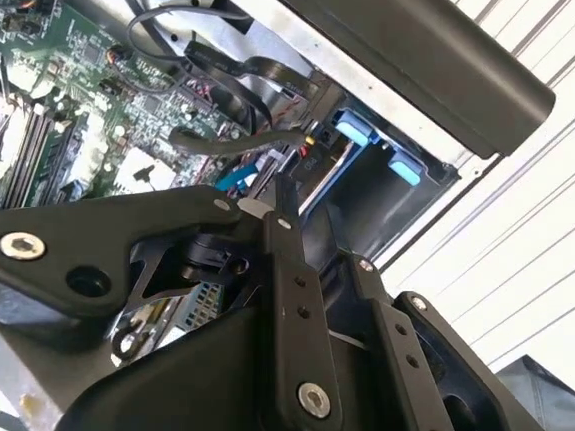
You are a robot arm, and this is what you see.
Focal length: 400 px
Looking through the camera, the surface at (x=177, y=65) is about 32.5 cm away.
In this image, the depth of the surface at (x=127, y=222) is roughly 8.5 cm.
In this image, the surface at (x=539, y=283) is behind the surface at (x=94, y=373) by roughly 31.6 cm.
